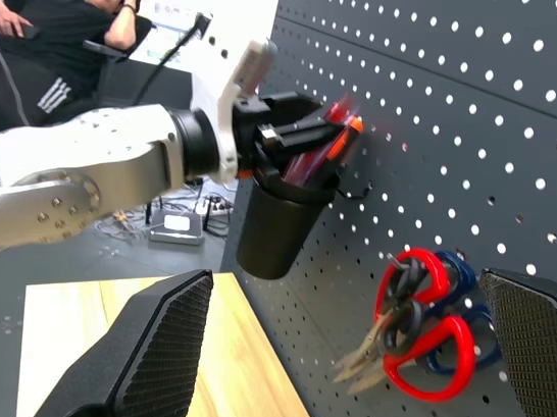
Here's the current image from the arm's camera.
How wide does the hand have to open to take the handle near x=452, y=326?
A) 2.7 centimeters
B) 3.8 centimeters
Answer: B)
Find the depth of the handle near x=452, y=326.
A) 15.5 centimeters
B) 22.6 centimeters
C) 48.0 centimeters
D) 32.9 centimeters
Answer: B)
